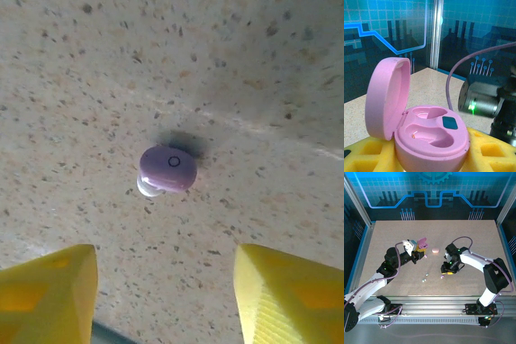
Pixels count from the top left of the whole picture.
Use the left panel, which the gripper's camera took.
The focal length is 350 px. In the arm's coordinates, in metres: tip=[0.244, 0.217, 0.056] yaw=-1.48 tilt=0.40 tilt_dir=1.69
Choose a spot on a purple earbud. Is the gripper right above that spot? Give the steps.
Purple earbud: at (167, 168)
Going straight down, the gripper lands at: (213, 171)
Gap right in the picture ≈ -0.014 m
Gap up in the picture ≈ 0.004 m
Picture right, in the arm's axes = (cos(yaw), sin(yaw)) = (cos(-1.48), sin(-1.48)) = (0.091, -0.996)
Picture up, in the arm's axes = (-sin(yaw), cos(yaw)) = (0.996, 0.091)
Move = gap right × picture right + gap up × picture up = -0.014 × (0.091, -0.996) + 0.004 × (0.996, 0.091) = (0.003, 0.014) m
Target = tip + move = (0.244, 0.217) + (0.003, 0.014) = (0.247, 0.231) m
Length of the move = √(0.003² + 0.014²) = 0.014 m
Lined up (within 0.02 m)? 0.014 < 0.02, so yes
